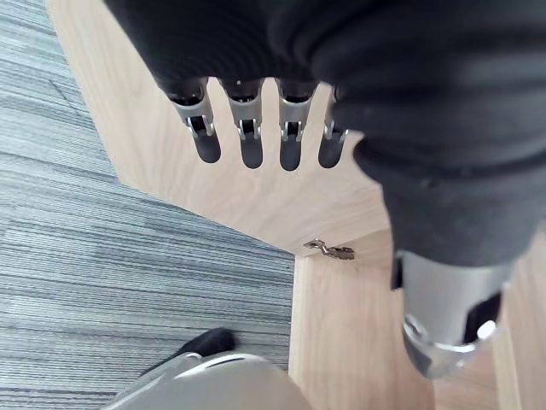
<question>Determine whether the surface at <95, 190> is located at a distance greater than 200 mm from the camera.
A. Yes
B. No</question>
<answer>A.</answer>
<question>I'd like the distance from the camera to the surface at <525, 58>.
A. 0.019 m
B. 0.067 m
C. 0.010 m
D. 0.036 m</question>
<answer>D.</answer>
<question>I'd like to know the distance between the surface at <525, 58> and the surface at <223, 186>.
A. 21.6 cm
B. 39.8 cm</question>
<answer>B.</answer>
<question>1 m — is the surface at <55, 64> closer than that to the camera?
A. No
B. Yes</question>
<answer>B.</answer>
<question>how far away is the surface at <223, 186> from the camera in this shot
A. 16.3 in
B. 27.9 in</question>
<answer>A.</answer>
